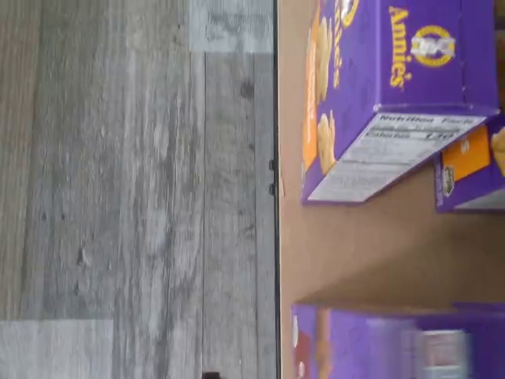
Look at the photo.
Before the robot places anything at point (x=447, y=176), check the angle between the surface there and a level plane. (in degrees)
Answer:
88
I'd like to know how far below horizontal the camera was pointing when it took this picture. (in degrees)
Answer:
79
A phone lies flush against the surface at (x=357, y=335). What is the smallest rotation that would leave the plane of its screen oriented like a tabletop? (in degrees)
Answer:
87
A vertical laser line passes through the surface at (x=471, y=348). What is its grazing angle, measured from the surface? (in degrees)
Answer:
85
